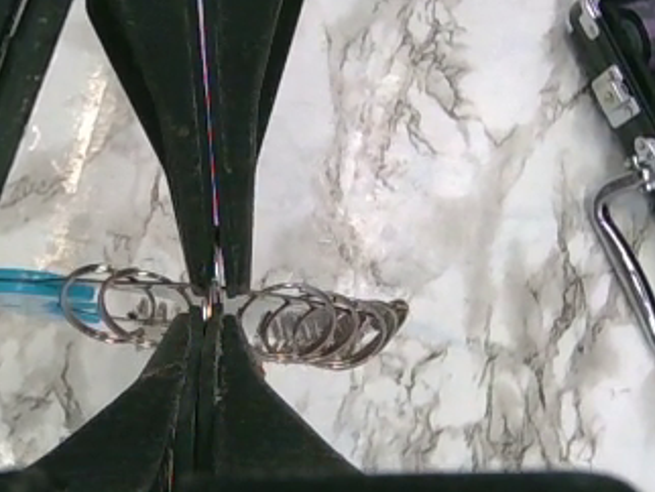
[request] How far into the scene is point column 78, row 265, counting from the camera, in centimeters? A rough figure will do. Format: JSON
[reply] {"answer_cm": 41}
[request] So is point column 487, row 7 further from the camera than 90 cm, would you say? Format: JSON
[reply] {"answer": false}
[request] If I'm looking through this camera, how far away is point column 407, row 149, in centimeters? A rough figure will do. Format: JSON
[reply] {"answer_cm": 44}
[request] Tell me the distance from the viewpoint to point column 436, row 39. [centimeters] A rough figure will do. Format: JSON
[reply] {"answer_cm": 46}
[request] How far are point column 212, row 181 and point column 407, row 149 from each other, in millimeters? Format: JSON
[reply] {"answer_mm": 304}
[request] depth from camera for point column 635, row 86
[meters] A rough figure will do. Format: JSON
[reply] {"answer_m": 0.43}
